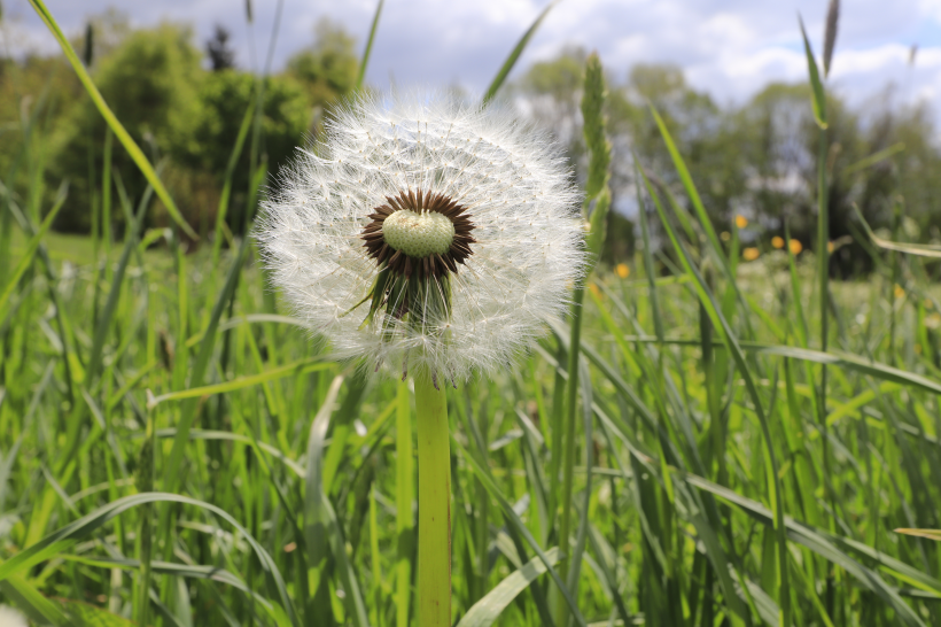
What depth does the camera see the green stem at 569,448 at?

~12.7 centimeters

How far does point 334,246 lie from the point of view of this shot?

~12.1 centimeters

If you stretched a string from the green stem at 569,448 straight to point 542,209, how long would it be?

~4.2 centimeters

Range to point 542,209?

~12.5 centimeters

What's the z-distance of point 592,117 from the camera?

~12.7 centimeters

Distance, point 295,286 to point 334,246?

~0.9 centimeters

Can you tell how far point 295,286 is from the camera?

~11.8 centimeters

